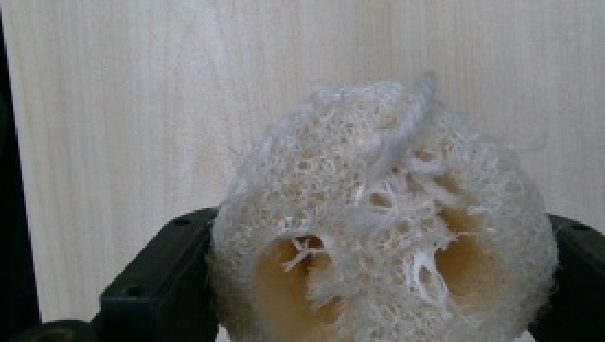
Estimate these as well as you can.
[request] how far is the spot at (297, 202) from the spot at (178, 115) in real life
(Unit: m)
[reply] Around 0.112 m.
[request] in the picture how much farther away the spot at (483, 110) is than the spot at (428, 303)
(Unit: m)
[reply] Around 0.085 m.
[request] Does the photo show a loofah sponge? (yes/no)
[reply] Yes.
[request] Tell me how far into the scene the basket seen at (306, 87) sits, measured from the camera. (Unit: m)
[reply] No basket in view, so I can't say.
